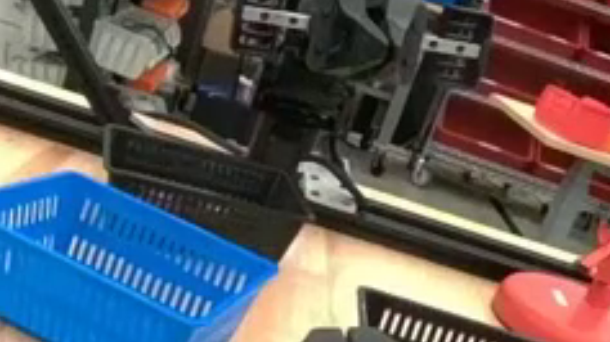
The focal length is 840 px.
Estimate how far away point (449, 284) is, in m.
0.722
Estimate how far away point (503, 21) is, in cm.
370.0
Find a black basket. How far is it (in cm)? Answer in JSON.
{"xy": [209, 196], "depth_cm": 57.4}
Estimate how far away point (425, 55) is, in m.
0.591
